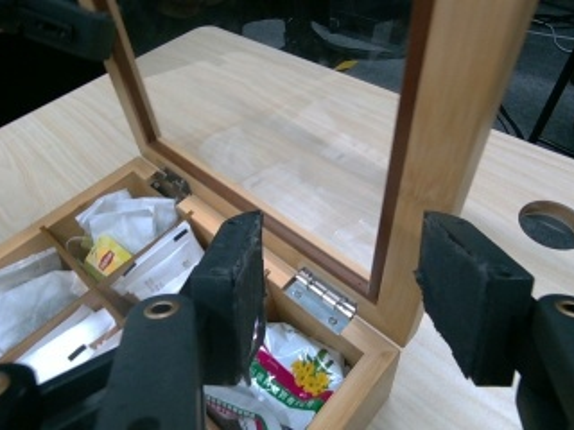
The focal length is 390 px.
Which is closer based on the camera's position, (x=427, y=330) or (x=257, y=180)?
(x=257, y=180)

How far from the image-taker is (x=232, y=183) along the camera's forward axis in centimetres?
23.3

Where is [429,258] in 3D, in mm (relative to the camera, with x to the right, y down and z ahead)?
(34, 11, 92)

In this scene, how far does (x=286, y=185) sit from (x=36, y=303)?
0.160 metres

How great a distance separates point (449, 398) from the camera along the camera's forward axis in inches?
8.96

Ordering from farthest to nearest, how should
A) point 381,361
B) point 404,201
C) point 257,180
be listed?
1. point 257,180
2. point 381,361
3. point 404,201

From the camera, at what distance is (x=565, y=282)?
264mm

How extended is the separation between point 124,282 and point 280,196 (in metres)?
0.105

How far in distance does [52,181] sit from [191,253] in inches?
9.66

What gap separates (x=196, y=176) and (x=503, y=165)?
0.886 feet

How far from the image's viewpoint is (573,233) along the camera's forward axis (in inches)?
11.71

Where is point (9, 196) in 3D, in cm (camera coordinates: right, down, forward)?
(-27.6, -1.9, 40.0)

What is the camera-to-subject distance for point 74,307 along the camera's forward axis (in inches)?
8.61

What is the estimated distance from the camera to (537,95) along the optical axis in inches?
54.23

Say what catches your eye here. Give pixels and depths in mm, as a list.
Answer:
- hinge [323, 298]: 199 mm

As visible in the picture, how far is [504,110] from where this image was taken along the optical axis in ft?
4.416

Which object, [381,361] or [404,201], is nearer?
[404,201]

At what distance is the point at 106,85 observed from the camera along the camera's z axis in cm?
52.3
